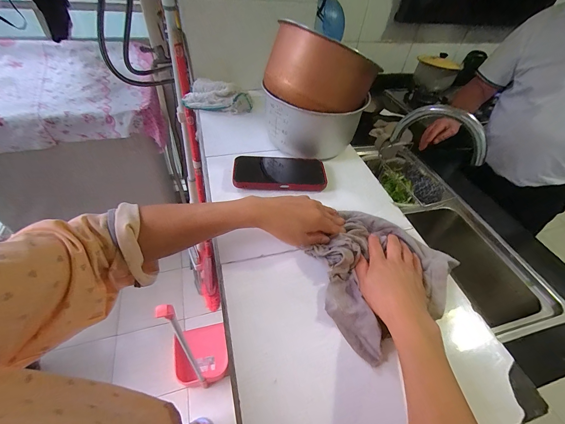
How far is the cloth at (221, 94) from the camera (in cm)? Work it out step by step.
Edges: (182, 98), (252, 105)
Physical size ≈ 17.0 cm
Size in pixels = √((252 − 182)² + (105 − 98)²) = 70 px
Focal length ≈ 270 px
Depth = focal length × physical size ÷ size in pixels = 270 × 17.0 ÷ 70 = 65.6 cm
